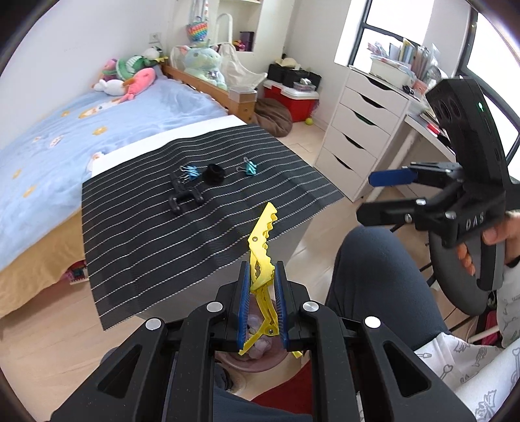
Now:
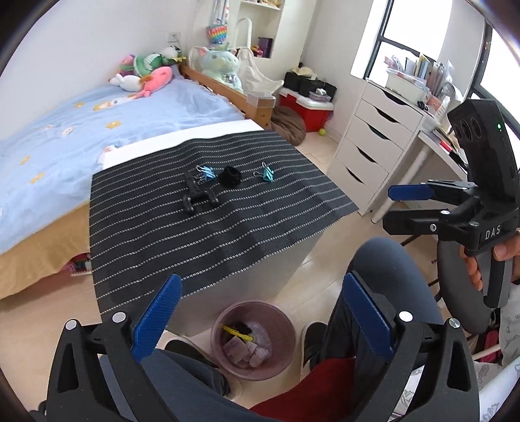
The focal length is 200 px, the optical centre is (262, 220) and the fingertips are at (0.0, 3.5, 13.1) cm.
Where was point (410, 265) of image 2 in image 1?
[399, 250]
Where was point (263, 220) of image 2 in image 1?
[248, 214]
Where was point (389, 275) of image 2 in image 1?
[378, 262]
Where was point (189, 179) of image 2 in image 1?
[174, 180]
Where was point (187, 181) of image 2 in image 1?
[172, 182]
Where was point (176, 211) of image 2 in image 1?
[163, 212]
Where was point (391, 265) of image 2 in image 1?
[378, 252]
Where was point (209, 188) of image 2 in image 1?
[193, 187]
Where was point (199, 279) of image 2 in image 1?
[189, 275]
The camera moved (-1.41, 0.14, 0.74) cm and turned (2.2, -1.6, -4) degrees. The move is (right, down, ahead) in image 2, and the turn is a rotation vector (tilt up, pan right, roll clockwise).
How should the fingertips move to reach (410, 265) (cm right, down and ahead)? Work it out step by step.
Same point in image 1: (399, 250)
Lens distortion: too large to triangulate
Depth by eye ≈ 24.7 cm
Right of the camera ≈ 23.3 cm
Down from the camera ≈ 7.1 cm
From the fingertips = (right, down, depth) - fingertips = (23.3, 7.1, 24.7) - (0.0, 3.5, 13.1) = (23.3, 3.6, 11.6) cm
Between the fingers? no
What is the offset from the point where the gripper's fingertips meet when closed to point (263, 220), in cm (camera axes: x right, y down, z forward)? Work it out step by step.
Same point in image 1: (248, 214)
Lens distortion: small
Without the rotation = (248, 214) rotated by (-2.2, 1.6, 4) degrees = (254, 221)
Disparity in x = 254 - 263 = -9 px, too small to triangulate
Depth by eye ≈ 28.1 cm
Right of the camera = (x - centre x) × depth / focal length = (263 - 262) × 28.1 / 200 = 0.1 cm
Down from the camera = (y - centre y) × depth / focal length = (220 - 220) × 28.1 / 200 = 0.0 cm
From the fingertips = (right, down, depth) - fingertips = (0.1, 0.0, 28.1) - (0.0, 3.5, 13.1) = (0.1, -3.5, 15.0) cm
Between the fingers? no
